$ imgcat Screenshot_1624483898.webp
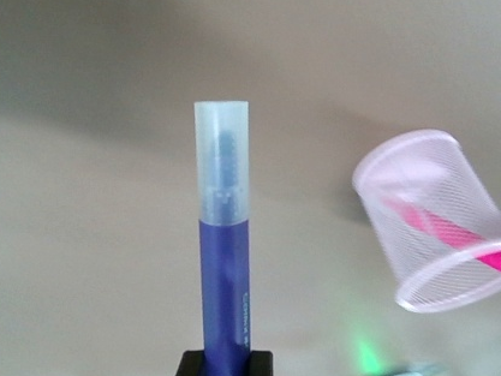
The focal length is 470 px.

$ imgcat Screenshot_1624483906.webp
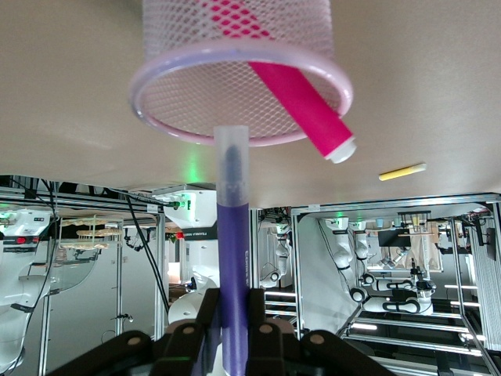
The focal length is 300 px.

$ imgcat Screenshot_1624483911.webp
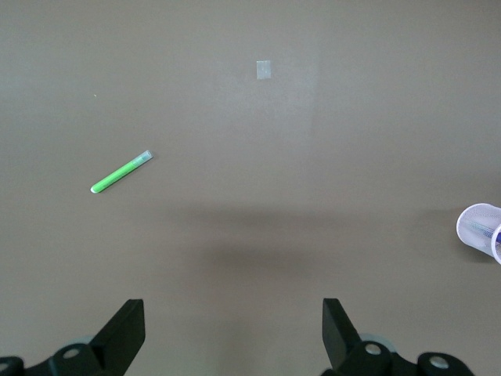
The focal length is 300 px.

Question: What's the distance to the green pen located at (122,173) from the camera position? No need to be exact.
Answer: About 55 centimeters.

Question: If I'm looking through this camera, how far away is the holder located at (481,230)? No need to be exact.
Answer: About 49 centimeters.

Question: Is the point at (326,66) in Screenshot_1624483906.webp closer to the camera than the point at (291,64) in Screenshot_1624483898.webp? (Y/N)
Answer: Y.

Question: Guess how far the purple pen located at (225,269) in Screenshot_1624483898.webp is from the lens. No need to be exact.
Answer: About 14 centimeters.

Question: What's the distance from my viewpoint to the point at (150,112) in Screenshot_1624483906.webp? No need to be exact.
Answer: About 13 centimeters.

